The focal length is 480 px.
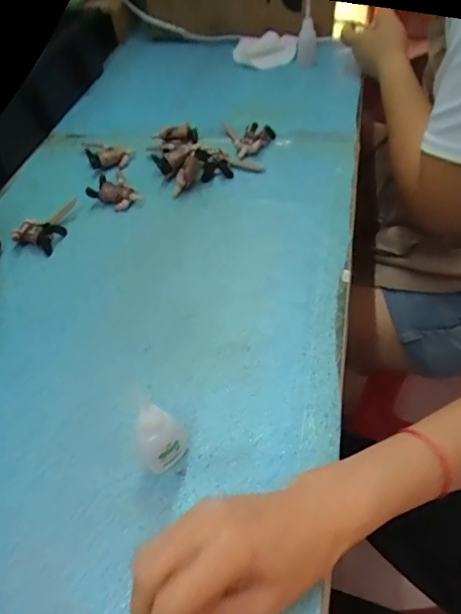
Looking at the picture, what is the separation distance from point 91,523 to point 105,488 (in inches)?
0.95

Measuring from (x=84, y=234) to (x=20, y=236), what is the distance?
2.56 inches

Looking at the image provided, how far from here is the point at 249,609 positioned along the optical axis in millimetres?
238

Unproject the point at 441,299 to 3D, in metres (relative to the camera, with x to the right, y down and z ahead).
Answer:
(0.292, -0.011, 0.664)

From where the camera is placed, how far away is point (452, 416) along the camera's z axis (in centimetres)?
32.8

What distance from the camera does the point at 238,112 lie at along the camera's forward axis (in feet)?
2.055

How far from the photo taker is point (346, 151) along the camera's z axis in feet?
1.917

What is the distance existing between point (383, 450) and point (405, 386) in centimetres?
67.2

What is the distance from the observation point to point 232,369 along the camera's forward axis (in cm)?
40.2

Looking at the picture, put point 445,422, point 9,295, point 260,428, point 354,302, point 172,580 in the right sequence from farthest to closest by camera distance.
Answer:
point 354,302 → point 9,295 → point 260,428 → point 445,422 → point 172,580

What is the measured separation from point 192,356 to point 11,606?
0.691ft

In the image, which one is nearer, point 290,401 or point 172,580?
point 172,580

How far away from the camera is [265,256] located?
0.489m

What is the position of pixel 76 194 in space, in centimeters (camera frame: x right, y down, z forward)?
(-18.4, -13.5, 57.2)

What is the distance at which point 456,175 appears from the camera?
0.552 metres

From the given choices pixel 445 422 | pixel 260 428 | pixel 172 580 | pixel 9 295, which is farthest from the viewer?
pixel 9 295

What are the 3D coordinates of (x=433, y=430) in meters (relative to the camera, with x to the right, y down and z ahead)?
(0.140, 0.085, 0.331)

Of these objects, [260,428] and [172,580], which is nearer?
[172,580]

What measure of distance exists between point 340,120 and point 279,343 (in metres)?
0.345

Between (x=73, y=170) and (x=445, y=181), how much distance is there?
17.94 inches

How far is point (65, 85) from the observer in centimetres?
66.1

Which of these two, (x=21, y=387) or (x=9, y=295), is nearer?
(x=21, y=387)

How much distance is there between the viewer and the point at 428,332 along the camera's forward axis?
0.684 meters
